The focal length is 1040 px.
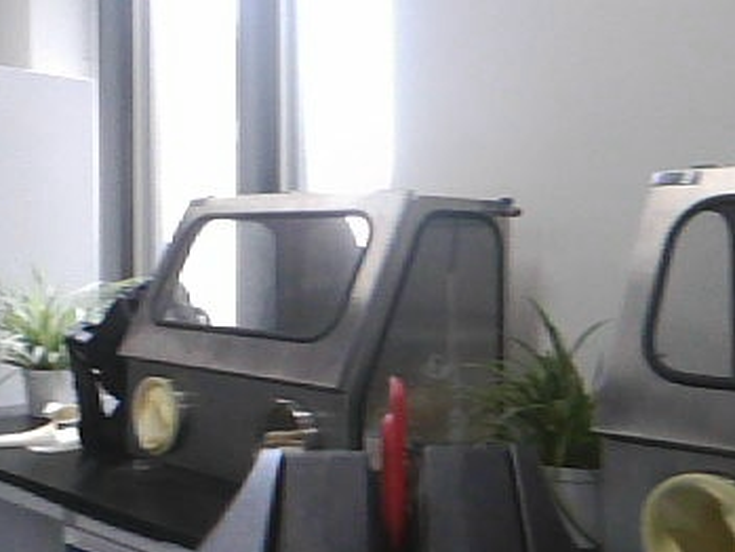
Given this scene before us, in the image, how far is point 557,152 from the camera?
2.099 m

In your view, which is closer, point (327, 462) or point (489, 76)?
point (327, 462)

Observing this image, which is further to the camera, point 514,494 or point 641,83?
point 641,83

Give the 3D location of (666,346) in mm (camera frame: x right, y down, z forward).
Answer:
(361, 85, 1251)

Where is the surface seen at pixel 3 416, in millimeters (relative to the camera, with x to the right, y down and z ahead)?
(-925, 356, 2693)

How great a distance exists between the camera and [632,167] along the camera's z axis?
6.439 feet

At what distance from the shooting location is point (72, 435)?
2.417 meters

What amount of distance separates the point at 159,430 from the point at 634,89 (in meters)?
1.112

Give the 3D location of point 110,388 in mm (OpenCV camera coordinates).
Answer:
(-534, 235, 2192)

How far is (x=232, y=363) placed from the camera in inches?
72.78

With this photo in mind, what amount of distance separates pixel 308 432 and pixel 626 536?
62.6 cm

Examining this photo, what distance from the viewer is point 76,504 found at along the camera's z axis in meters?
1.917

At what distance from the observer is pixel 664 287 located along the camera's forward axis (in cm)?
126.8

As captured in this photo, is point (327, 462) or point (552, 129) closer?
point (327, 462)

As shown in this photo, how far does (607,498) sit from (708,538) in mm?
130

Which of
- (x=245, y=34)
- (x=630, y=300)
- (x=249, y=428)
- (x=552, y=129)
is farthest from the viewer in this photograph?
(x=245, y=34)

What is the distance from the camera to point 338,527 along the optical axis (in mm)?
106

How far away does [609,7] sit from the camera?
78.36 inches

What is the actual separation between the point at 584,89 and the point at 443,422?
2.395 feet

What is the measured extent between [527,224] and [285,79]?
45.00 inches

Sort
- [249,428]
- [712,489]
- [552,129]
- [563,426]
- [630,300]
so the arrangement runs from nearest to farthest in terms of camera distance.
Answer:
1. [712,489]
2. [630,300]
3. [563,426]
4. [249,428]
5. [552,129]

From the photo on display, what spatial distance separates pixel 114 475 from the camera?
2.061 meters

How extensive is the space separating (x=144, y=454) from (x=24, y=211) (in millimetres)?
1205
